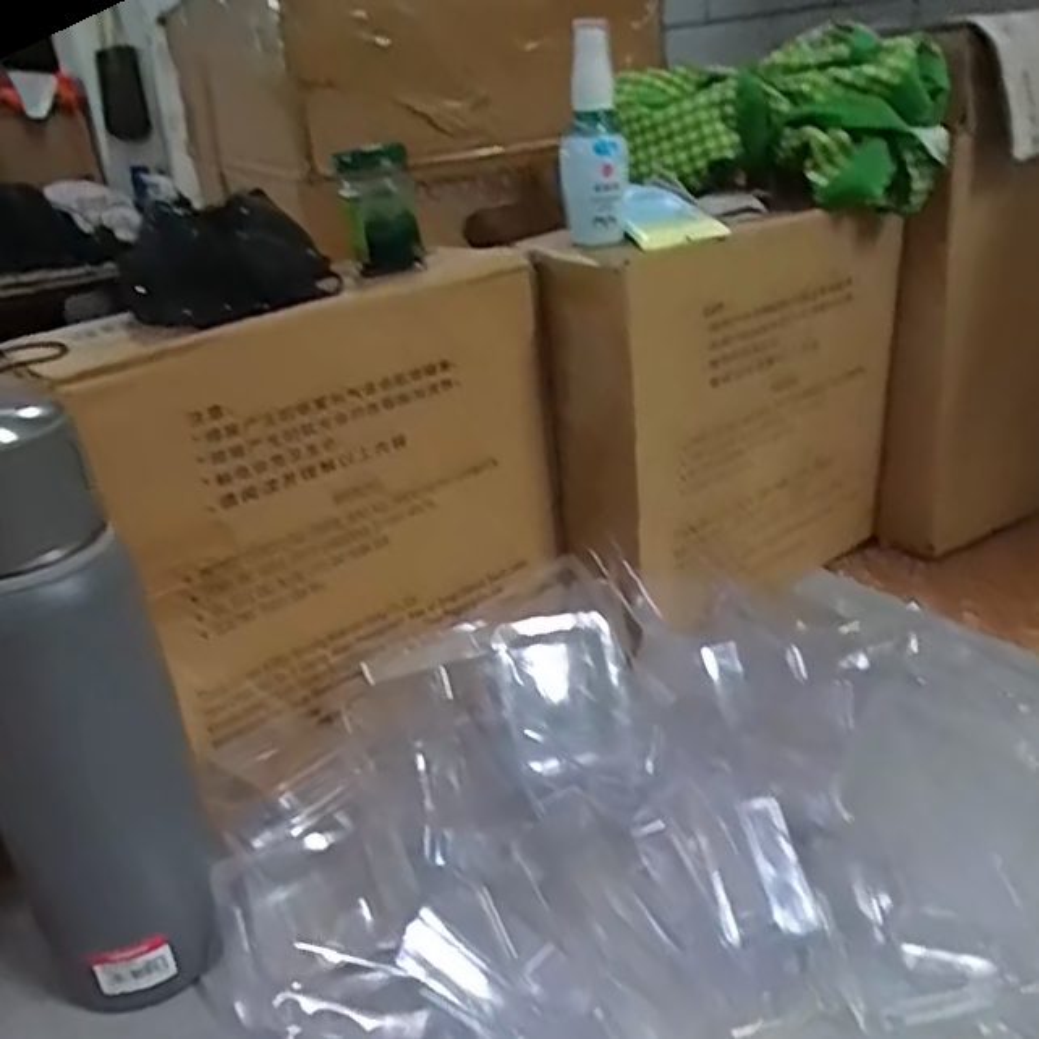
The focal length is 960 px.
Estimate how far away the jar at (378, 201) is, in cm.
54.3
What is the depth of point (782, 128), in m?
0.598
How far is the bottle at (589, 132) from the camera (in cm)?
55.1
